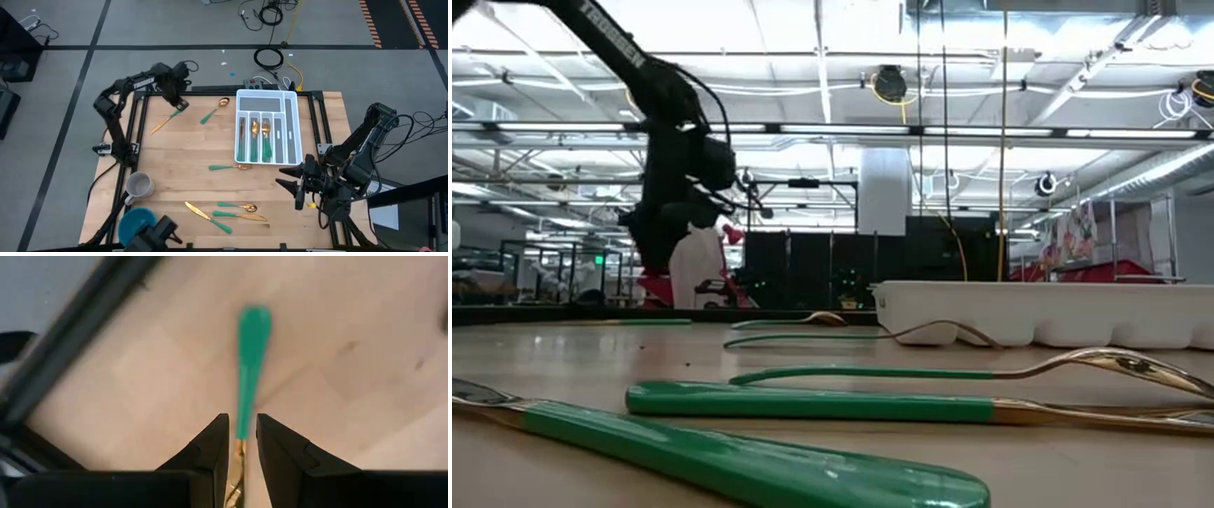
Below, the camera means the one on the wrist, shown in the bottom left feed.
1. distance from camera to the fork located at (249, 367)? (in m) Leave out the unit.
0.158
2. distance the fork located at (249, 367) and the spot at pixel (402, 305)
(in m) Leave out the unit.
0.102
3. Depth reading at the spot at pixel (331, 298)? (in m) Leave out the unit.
0.138
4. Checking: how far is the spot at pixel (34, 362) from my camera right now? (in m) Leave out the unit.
0.147
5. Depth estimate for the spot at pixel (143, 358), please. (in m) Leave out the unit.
0.158
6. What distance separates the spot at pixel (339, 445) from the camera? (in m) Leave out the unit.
0.181
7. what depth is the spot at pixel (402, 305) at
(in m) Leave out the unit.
0.139
